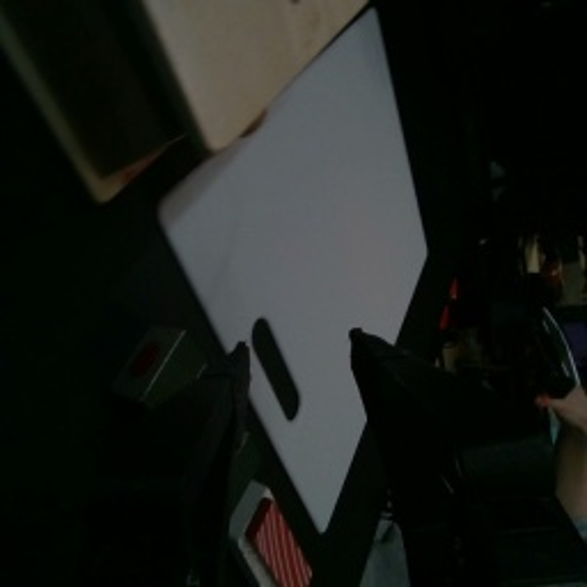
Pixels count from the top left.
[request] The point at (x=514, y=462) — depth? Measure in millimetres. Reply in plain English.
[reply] The point at (x=514, y=462) appears at a camera distance of 72 mm.
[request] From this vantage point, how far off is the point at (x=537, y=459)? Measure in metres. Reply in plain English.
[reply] Relative to the camera, the point at (x=537, y=459) sits at a depth of 0.072 m.
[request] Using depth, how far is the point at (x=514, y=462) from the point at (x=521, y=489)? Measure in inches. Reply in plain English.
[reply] The straight-line distance between the point at (x=514, y=462) and the point at (x=521, y=489) is 0.2 in.
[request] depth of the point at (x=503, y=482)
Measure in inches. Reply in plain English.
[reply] From where the picture was taken, the point at (x=503, y=482) is about 2.8 in away.
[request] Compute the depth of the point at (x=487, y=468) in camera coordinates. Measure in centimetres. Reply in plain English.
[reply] The z-distance from the camera to the point at (x=487, y=468) is 7.1 cm.
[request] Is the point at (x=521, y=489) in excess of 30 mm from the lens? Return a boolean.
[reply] true
